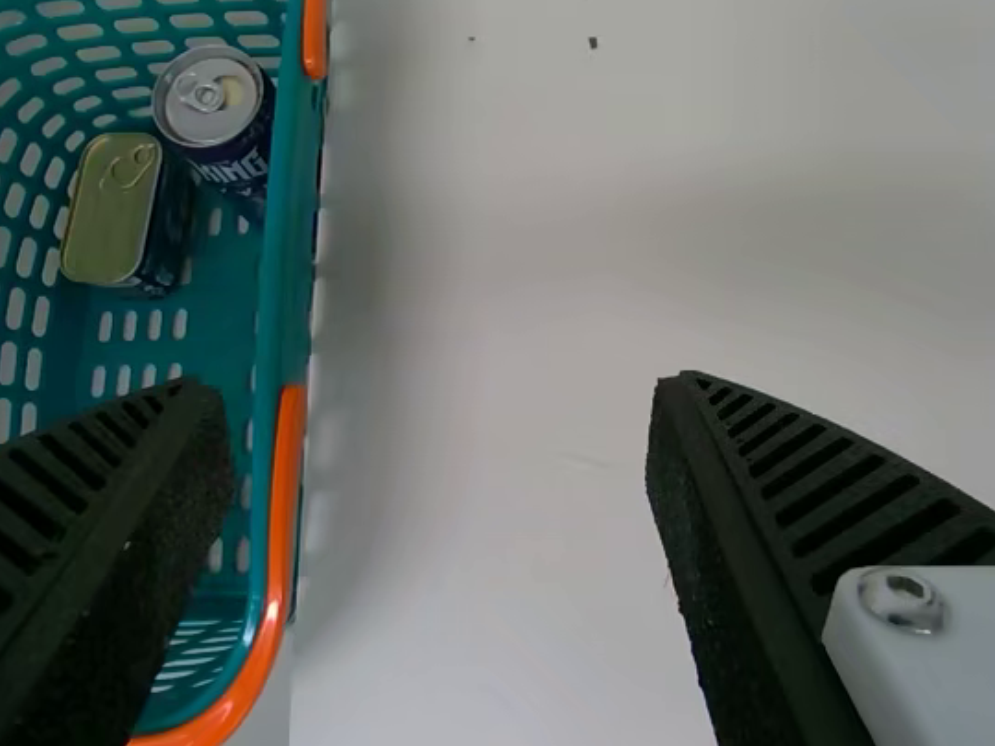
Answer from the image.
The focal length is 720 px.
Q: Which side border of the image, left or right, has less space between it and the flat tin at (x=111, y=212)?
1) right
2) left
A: 2
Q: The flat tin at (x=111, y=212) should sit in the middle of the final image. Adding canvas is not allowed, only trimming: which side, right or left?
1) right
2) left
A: 1
